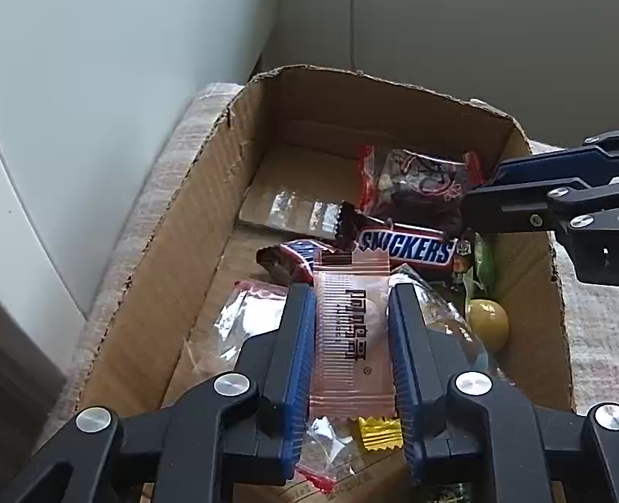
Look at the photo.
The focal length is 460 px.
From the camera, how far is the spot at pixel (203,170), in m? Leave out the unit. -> 0.216
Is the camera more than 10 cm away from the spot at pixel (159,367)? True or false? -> true
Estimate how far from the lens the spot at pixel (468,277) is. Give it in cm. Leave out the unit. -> 22.2
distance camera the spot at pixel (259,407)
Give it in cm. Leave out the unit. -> 8.0
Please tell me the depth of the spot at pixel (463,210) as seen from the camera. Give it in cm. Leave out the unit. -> 18.0
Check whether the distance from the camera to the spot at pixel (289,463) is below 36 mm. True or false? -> false
